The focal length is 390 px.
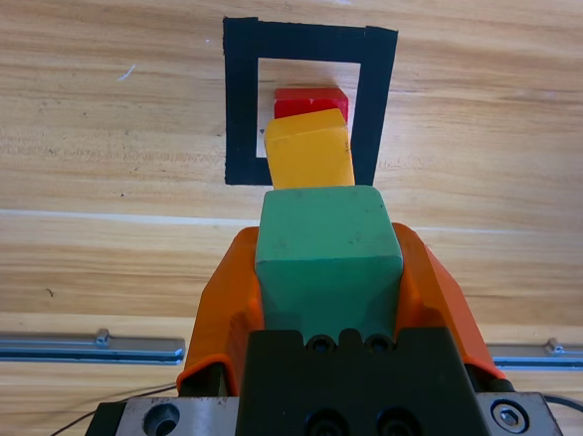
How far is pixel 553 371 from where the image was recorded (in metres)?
0.360

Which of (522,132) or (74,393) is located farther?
(74,393)

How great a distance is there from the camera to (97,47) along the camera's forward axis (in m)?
0.230

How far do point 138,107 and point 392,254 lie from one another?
0.201 m

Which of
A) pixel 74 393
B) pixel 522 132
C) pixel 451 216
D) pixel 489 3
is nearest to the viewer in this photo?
pixel 489 3

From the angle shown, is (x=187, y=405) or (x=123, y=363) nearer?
(x=187, y=405)

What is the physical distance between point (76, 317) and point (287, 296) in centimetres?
27.2

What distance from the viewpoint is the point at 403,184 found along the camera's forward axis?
0.272 meters

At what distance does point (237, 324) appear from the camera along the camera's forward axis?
0.321 feet

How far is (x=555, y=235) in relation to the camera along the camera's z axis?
29.5 centimetres

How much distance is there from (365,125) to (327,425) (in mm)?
215

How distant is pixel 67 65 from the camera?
233 millimetres

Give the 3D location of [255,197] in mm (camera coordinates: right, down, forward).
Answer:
(-25, -15, 275)

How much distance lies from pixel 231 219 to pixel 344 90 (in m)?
0.118

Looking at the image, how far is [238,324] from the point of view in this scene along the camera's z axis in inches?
3.85

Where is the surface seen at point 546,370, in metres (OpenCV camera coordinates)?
(0.240, 0.145, 0.360)

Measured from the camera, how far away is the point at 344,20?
0.741ft

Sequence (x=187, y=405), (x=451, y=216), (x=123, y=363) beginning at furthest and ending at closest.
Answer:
(x=123, y=363) > (x=451, y=216) > (x=187, y=405)

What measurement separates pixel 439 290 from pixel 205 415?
63mm

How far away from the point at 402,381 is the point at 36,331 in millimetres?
348

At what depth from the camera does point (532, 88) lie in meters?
0.245

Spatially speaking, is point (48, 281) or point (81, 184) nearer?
point (81, 184)

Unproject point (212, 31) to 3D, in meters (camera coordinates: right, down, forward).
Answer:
(-0.046, -0.109, 0.227)
